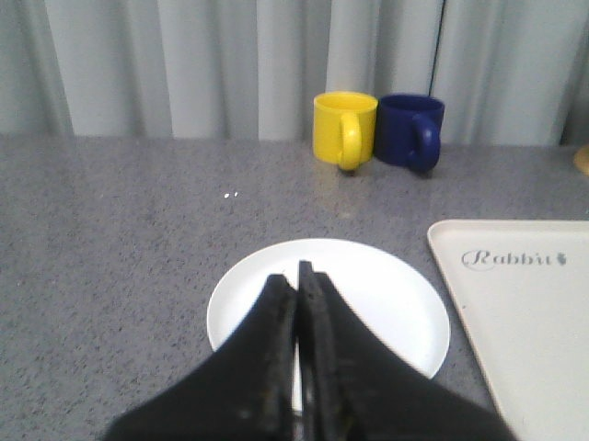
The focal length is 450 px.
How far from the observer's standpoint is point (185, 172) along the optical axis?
0.603 m

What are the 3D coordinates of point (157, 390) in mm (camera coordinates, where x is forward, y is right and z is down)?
(311, -94, 130)

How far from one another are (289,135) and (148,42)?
250mm

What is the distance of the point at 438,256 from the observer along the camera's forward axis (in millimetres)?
421

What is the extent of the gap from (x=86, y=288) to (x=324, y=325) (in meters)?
0.369

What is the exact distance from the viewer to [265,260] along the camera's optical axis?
1.363ft

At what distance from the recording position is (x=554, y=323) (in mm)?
361

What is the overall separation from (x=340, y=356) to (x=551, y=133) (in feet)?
2.357

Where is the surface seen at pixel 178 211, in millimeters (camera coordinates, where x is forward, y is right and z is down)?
(513, -133, 13)

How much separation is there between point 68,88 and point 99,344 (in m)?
0.475

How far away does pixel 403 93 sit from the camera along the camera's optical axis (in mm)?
661

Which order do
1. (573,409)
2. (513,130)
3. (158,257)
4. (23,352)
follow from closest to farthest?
(573,409) → (23,352) → (158,257) → (513,130)

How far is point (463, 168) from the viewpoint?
2.025 ft

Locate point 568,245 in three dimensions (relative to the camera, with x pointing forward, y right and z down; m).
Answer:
(0.452, 0.271, 0.045)

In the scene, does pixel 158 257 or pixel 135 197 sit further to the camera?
pixel 135 197

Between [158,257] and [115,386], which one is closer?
[115,386]

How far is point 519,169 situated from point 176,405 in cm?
64.2

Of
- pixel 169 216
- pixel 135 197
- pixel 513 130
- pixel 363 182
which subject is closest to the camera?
pixel 169 216

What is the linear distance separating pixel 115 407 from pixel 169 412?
0.281 m

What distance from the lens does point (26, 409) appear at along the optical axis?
297mm

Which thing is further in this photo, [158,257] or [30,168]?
[30,168]

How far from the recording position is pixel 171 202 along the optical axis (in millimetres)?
532

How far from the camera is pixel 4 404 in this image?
300mm
